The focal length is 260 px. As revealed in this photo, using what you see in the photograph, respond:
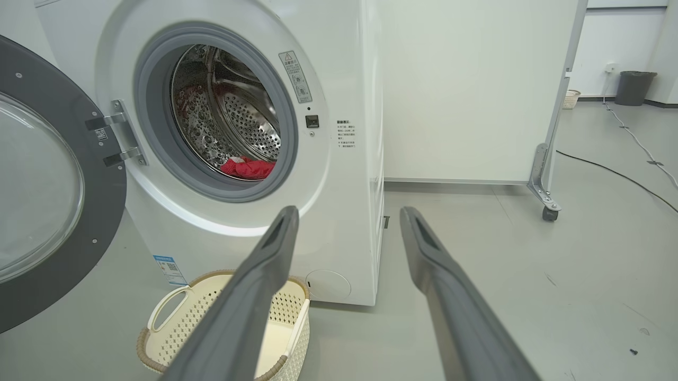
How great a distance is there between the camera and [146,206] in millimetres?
577

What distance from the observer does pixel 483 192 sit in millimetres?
1095

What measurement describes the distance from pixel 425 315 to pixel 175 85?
0.750m

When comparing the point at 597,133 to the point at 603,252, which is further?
the point at 597,133

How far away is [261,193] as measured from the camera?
517 millimetres

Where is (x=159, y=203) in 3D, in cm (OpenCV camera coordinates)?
(-38.6, -0.7, 56.5)

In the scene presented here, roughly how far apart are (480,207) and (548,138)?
319 mm

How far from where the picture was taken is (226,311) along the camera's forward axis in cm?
6.6

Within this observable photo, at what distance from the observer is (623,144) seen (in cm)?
139.3

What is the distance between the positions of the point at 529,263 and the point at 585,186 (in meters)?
0.643

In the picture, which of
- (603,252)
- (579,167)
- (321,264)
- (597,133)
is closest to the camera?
(321,264)

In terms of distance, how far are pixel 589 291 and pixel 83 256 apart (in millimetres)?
1094

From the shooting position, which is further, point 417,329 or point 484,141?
point 484,141

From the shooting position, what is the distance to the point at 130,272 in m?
0.831

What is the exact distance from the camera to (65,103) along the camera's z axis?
0.406m

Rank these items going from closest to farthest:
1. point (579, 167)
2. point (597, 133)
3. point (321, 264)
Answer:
point (321, 264), point (579, 167), point (597, 133)

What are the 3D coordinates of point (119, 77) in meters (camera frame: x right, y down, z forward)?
(-0.391, -0.233, 0.459)

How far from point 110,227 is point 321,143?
43.4cm

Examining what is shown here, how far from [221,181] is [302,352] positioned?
0.391 metres

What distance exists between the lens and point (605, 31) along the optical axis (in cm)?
207.0

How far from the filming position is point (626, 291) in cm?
60.9

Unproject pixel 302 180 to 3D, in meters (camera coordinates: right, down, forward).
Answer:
(-0.065, -0.050, 0.489)

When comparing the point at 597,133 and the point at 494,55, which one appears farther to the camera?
the point at 597,133
